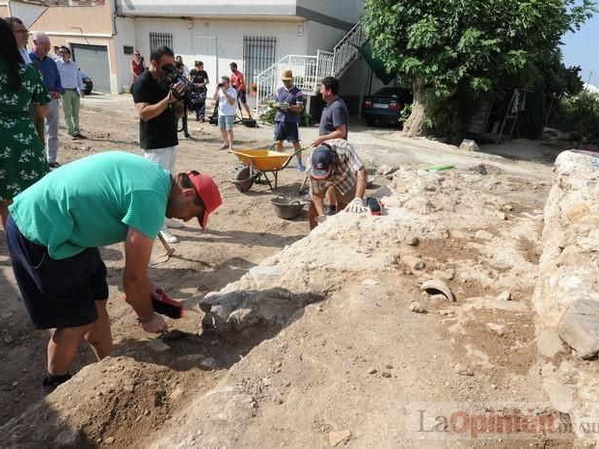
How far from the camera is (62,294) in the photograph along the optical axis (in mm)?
2235

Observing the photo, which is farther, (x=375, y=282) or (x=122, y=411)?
(x=375, y=282)

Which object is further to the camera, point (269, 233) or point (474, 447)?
point (269, 233)

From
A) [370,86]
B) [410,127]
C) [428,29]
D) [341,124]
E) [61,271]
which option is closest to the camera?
[61,271]

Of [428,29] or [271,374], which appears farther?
[428,29]

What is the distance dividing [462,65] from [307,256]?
888cm

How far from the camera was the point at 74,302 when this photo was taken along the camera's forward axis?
7.53 feet

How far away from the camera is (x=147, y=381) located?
2313 mm

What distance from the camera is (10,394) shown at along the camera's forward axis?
2664 mm

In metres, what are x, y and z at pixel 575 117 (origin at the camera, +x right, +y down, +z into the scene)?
(10.14, -3.95, 15.54)

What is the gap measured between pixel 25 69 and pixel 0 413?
251cm

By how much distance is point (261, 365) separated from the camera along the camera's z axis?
2296 mm

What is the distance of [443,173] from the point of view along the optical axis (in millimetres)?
6078

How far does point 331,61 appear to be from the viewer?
14736 mm

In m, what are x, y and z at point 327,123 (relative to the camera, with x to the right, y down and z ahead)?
(0.35, -1.24, 5.28)

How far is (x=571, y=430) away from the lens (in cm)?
188

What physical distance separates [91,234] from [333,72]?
45.8ft

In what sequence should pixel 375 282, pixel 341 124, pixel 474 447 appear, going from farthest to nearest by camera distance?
pixel 341 124
pixel 375 282
pixel 474 447

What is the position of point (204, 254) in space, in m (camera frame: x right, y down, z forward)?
(-1.01, 0.32, 4.55)

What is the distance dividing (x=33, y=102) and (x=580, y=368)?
4.24 metres

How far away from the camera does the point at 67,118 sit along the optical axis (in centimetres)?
894

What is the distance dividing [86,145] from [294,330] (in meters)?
7.62

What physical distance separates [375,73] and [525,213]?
1174 cm
